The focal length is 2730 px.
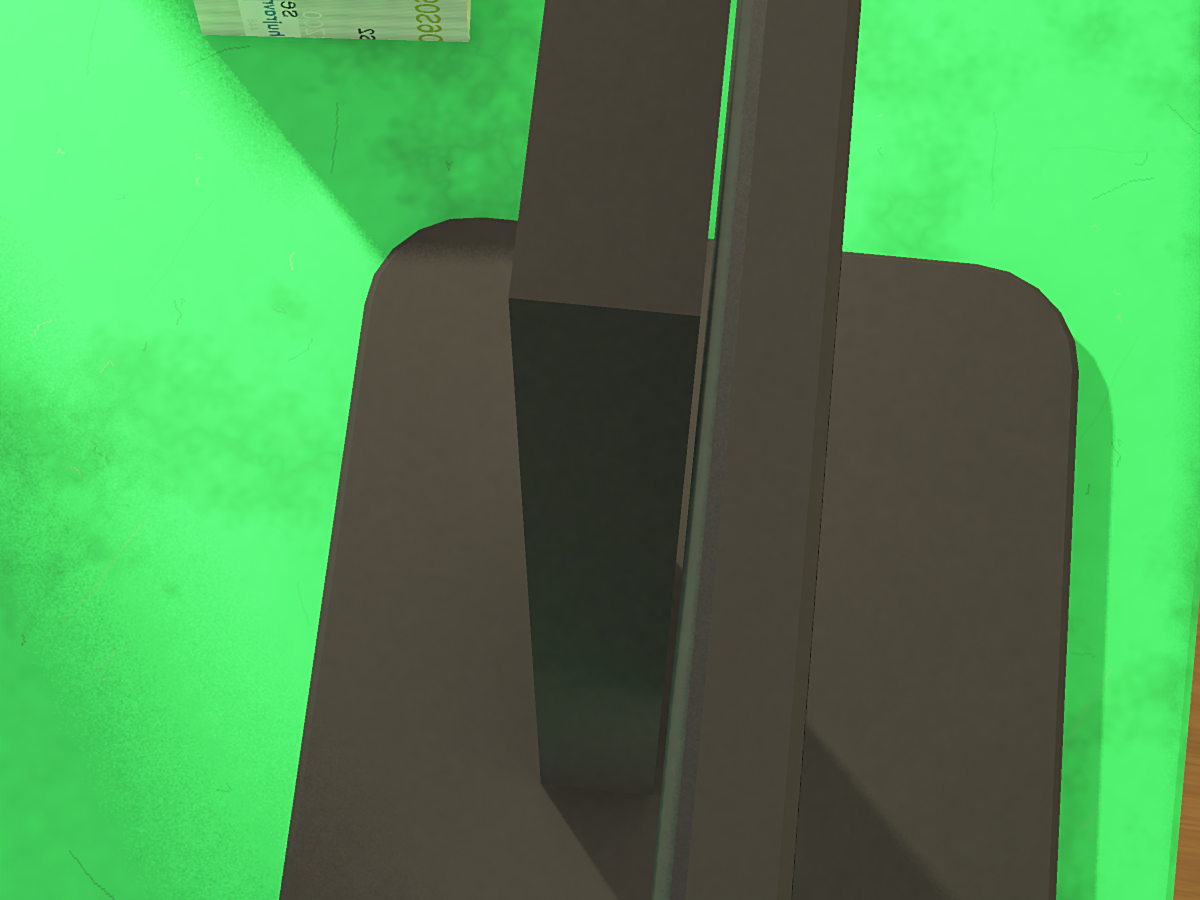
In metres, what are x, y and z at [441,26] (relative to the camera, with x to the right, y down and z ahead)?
(-0.039, -0.105, 0.675)

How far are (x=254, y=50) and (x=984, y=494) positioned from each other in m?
0.213

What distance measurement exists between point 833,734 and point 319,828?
4.58 inches

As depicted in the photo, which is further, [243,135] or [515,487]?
[243,135]

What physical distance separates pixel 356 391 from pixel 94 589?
7.6 cm

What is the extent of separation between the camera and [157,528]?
2.092ft

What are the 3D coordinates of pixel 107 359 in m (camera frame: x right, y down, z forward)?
(-0.118, -0.022, 0.652)

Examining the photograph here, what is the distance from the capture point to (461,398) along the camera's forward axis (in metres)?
0.639

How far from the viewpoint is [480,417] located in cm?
63.7

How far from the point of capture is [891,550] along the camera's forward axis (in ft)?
2.054

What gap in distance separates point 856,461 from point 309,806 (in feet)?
0.487

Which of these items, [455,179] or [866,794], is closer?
[866,794]

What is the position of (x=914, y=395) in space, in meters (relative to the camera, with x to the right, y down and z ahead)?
(0.074, -0.013, 0.639)

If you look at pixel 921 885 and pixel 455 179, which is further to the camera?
pixel 455 179

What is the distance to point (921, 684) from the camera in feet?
2.018

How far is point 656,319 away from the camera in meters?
0.355

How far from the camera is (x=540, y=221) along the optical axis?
1.172 ft

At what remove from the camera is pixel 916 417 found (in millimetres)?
637

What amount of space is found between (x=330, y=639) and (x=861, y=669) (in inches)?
4.74

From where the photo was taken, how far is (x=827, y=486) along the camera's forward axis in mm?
631

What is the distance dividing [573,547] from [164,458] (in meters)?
0.220
